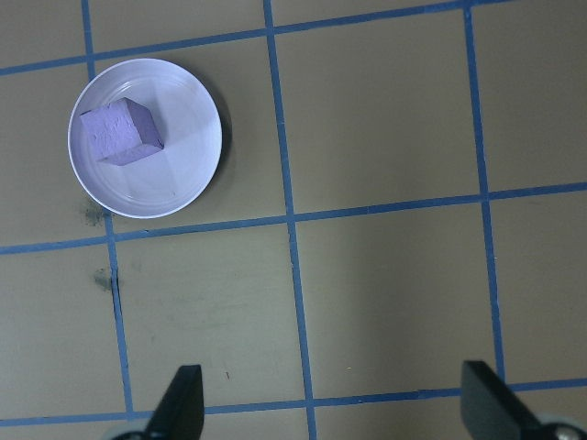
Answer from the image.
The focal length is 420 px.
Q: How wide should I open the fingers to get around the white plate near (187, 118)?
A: 0.196 metres
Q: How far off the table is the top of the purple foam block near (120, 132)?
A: 0.064 metres
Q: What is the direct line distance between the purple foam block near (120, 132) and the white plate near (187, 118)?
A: 0.088 metres
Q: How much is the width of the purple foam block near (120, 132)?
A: 0.081 metres
